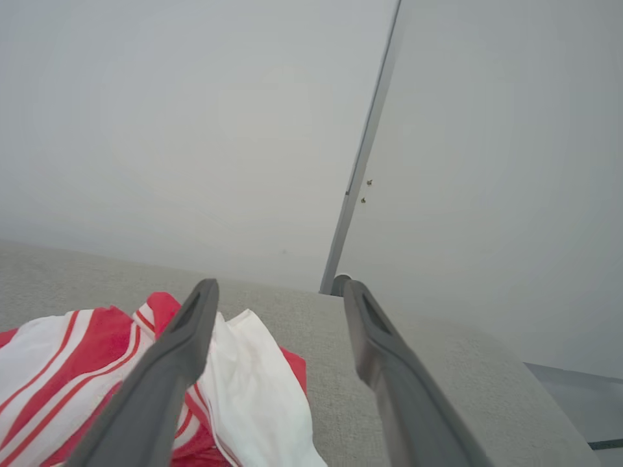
- The spot at pixel (551, 431) and the spot at pixel (350, 97): which is further from the camera?
- the spot at pixel (350, 97)
- How far does the camera sit from the spot at pixel (112, 50)?
- 46.9 cm
- How far is the spot at pixel (336, 109) from where the picture was taken?
- 53.1 cm
- distance camera the spot at pixel (117, 78)
- 48.6 cm
- need distance the spot at pixel (171, 228) to the spot at pixel (350, 97)
- 40.5 cm
